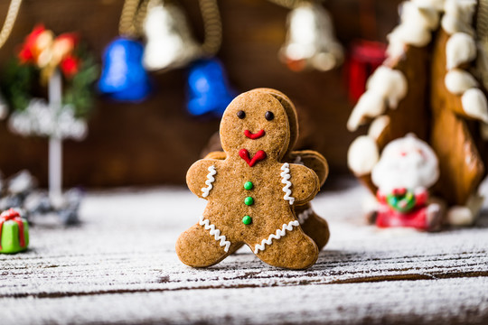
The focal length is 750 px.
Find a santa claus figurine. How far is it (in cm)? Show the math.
Location: (407, 185)
Edges: (405, 136), (408, 227)
Span in the image = sqrt((408 - 405)^2 + (227 - 136)^2) = 91 px
True span: about 6.1 cm
Distance from the camera = focal length * true span / span in the image = 750 * 6.1 / 91 = 50.3 cm
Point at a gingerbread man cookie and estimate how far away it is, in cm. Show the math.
Location: (250, 191)
Edges: (254, 253), (261, 92)
Span in the image = sqrt((261 - 254)^2 + (253 - 92)^2) = 161 px
True span: about 8.7 cm
Distance from the camera = focal length * true span / span in the image = 750 * 8.7 / 161 = 40.5 cm
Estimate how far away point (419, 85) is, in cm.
53.9
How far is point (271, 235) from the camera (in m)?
0.398
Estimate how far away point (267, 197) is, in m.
0.402
